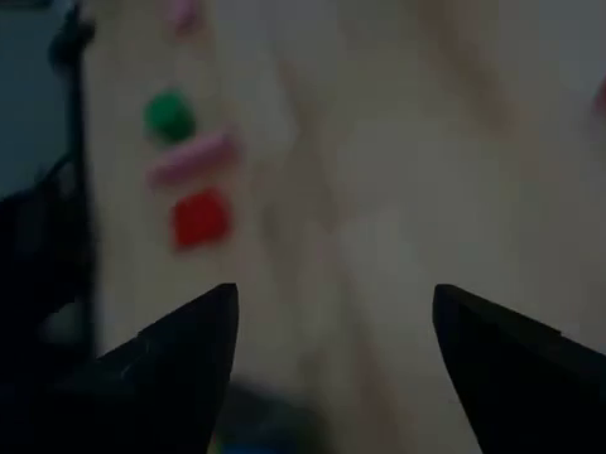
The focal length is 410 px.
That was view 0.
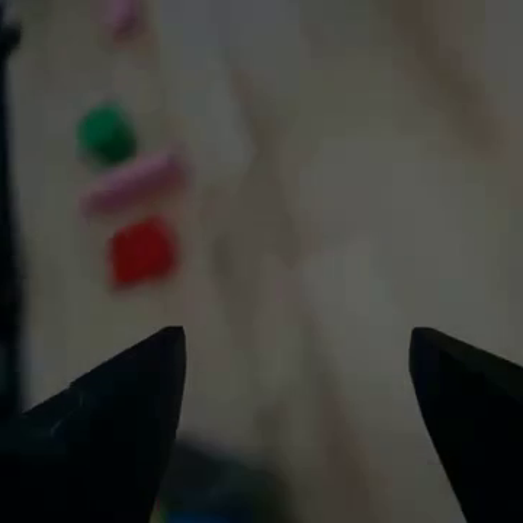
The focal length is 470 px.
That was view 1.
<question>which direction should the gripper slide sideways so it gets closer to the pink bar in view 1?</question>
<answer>left</answer>
